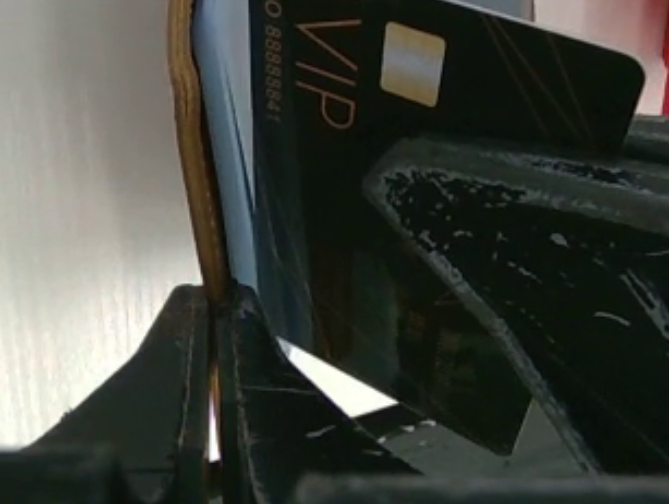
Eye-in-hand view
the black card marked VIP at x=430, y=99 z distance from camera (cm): 11.5
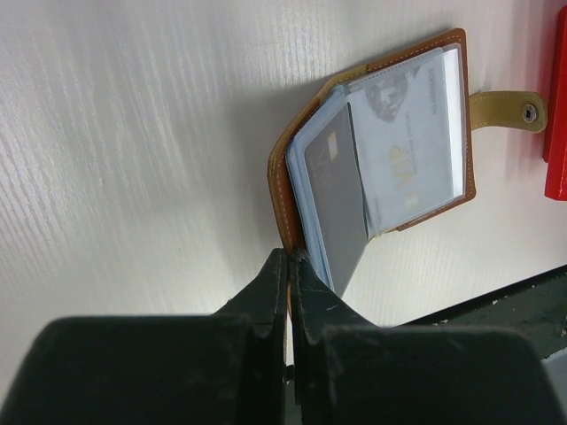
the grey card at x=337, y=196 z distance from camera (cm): 15.5
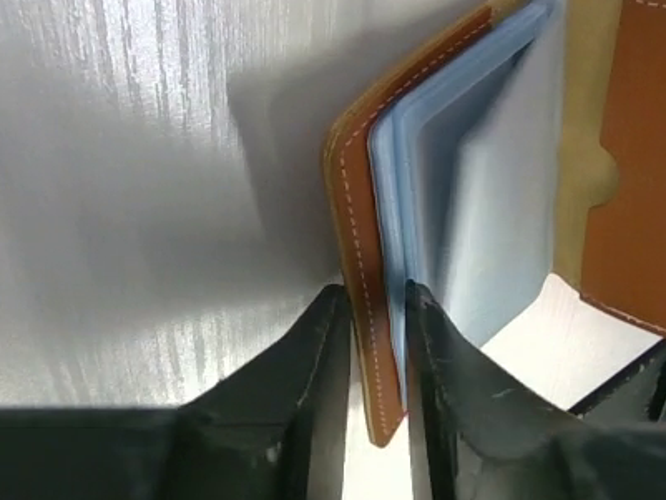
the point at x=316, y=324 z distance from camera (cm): 11.5
